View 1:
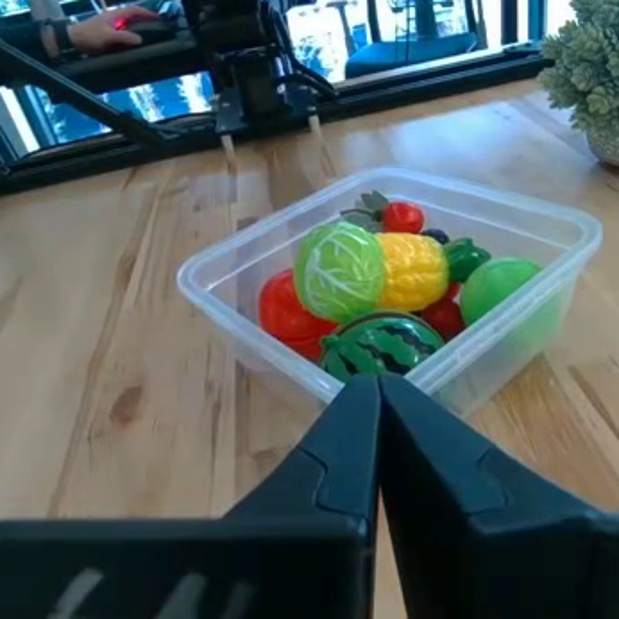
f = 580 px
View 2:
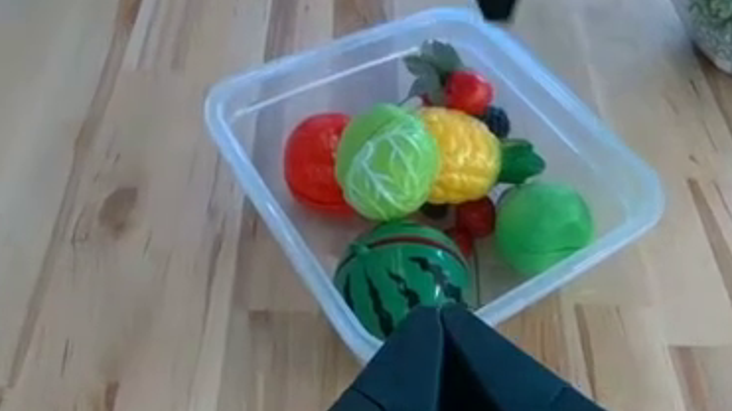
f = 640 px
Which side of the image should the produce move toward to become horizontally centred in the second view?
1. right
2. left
2

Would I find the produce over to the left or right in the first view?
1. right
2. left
1

